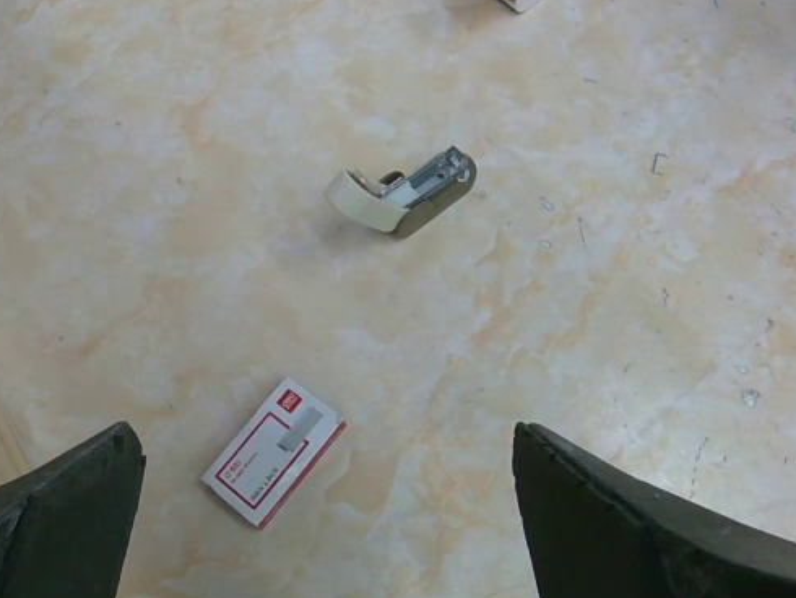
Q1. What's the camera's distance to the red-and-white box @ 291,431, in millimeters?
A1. 318

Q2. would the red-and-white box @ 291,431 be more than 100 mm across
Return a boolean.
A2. false

